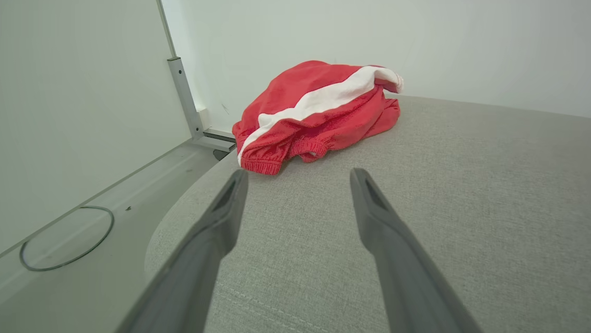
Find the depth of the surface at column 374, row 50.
65.9 cm

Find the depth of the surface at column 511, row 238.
21.7 cm

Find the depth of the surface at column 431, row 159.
30.9 cm

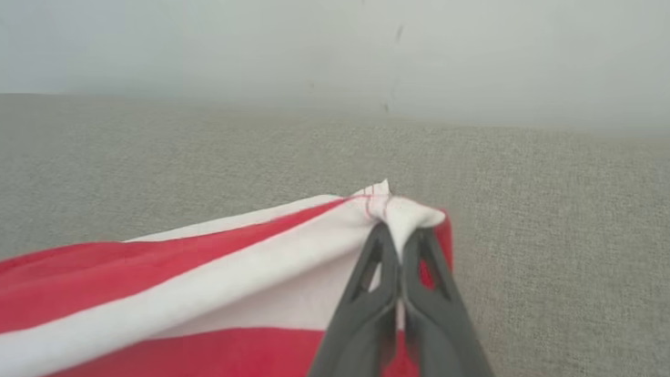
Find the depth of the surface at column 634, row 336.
18.2 cm

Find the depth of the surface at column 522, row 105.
42.8 cm

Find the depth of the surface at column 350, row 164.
33.3 cm

